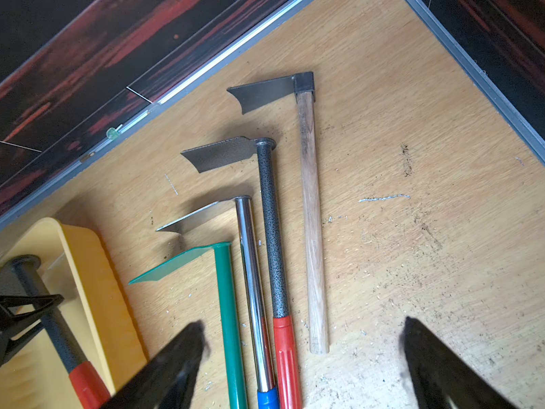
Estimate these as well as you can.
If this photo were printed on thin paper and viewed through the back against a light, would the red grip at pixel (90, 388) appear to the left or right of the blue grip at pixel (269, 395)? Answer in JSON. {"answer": "right"}
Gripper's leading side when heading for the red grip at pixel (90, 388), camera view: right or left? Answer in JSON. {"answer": "left"}
